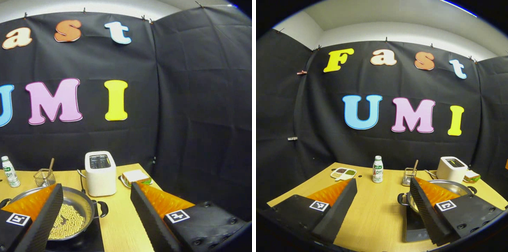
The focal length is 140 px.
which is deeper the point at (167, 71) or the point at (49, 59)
the point at (167, 71)
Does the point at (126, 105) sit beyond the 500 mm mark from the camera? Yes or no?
Yes.
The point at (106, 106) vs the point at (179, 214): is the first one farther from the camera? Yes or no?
Yes.
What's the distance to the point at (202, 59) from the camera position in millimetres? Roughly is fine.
Estimated at 780 mm.
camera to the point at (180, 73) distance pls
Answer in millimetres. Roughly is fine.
I'd estimate 972 mm.
